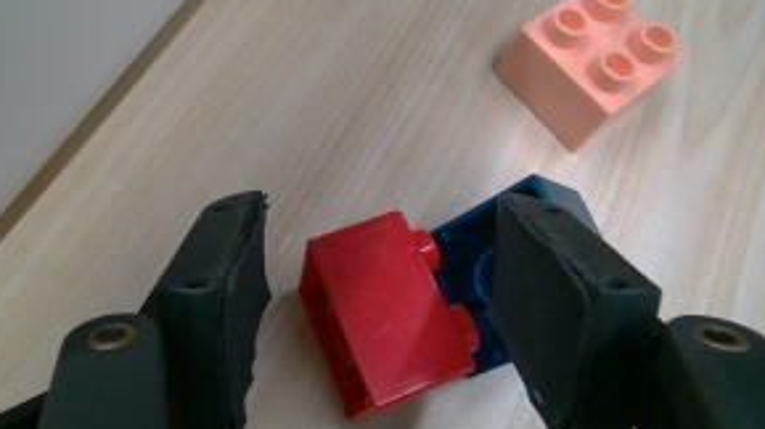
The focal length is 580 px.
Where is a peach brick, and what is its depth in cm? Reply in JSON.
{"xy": [591, 59], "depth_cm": 14.4}
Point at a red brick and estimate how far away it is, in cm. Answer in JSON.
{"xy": [382, 316], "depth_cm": 10.0}
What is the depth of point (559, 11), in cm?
14.3
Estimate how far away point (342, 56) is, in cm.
16.0
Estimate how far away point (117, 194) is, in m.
0.136
